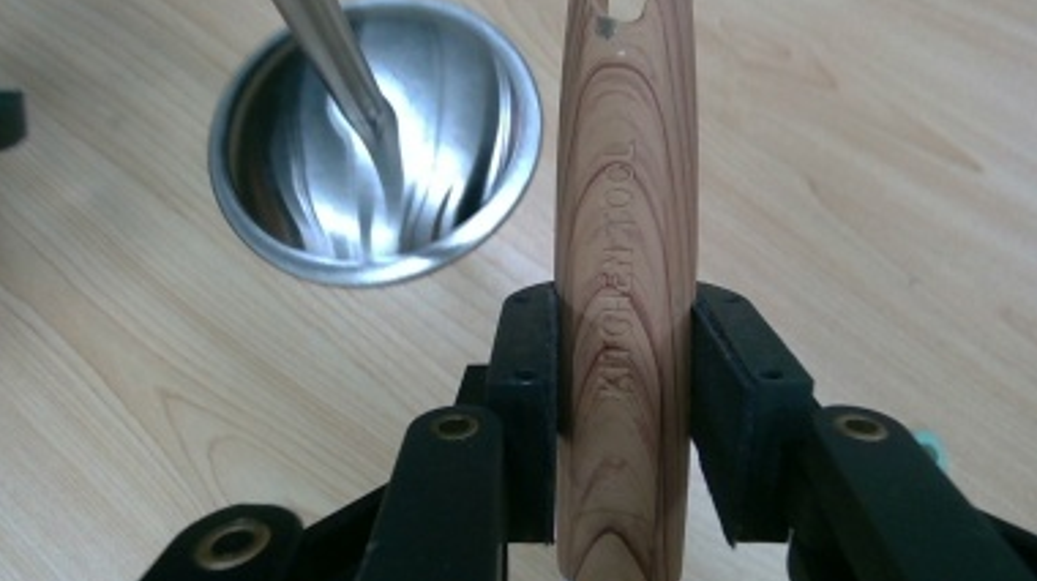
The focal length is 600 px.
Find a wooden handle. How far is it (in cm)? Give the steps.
Position in the image: (626, 173)
Edges: (558, 291), (694, 291)
Apparent size = 694 - 558 = 136 px
Physical size ≈ 2.2 cm
Distance = focal length × physical size / apparent size = 600 × 2.2 / 136 = 9.7 cm
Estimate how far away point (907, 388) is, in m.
0.226
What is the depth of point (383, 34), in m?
0.274
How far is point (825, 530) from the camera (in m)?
0.066
